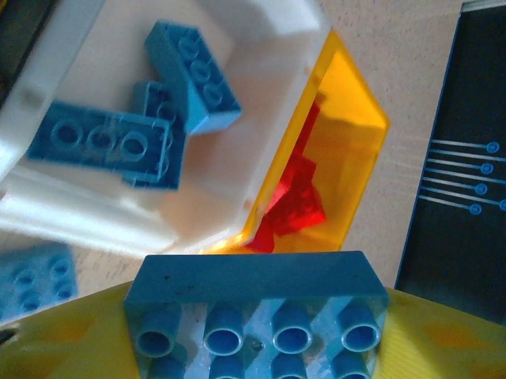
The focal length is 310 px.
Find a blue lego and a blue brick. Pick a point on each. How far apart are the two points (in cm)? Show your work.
Blue lego: at (277, 316), depth ≈ 7.3 cm
Blue brick: at (80, 136), depth ≈ 15.2 cm
Difference in the image plane ≈ 10.8 cm
Depth difference = 15.2 − 7.3 = 7.9 cm
Straight-line distance = √(difference in the image plane² + depth difference²) = √(10.8² + 7.9²) = 13.4 cm
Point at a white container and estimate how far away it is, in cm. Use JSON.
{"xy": [266, 43], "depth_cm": 21.1}
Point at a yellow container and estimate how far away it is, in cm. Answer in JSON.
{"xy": [350, 129], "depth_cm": 28.1}
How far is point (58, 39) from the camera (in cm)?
10.0
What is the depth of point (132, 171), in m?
0.16
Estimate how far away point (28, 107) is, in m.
0.10
